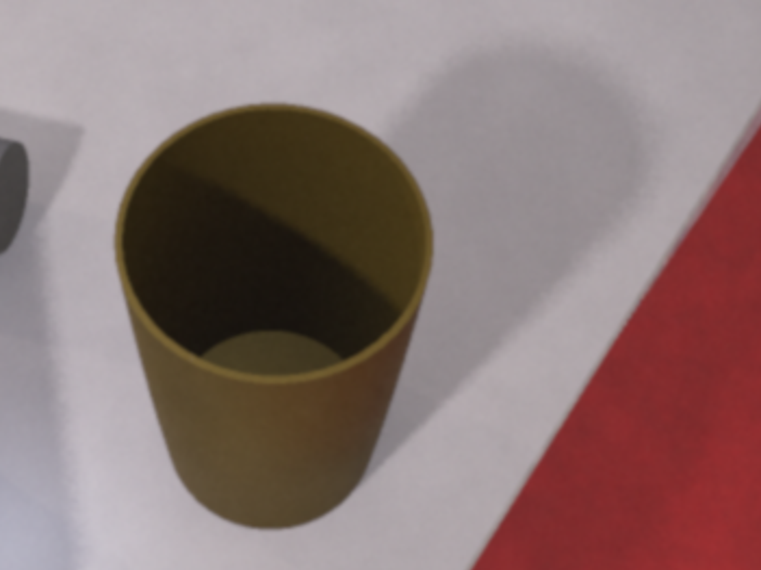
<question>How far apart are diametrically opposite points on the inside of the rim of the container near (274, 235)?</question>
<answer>~93 mm</answer>
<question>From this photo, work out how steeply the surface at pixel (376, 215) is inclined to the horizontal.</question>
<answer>~90 degrees</answer>
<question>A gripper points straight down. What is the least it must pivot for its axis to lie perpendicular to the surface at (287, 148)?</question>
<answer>~90 degrees</answer>
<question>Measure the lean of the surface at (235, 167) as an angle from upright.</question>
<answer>~0 degrees</answer>
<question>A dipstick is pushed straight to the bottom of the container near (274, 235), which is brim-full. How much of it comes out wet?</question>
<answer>~164 mm</answer>
